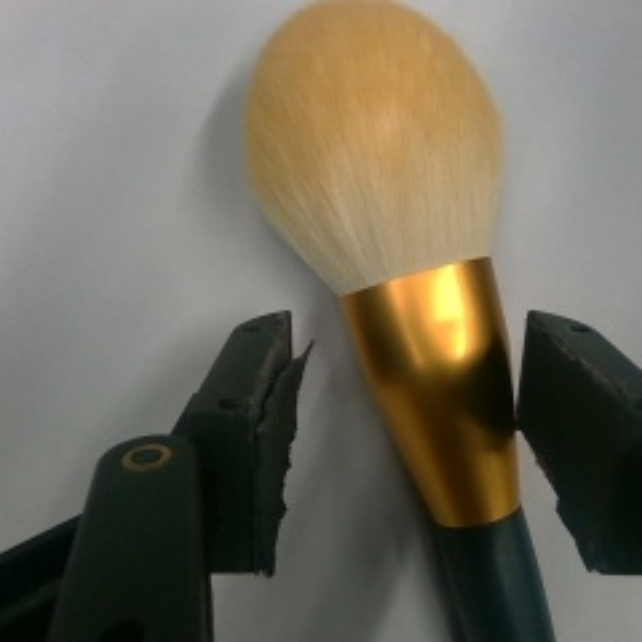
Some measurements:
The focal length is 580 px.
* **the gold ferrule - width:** 0.8 in
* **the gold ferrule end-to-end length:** 1.6 in
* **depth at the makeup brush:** 3.1 in
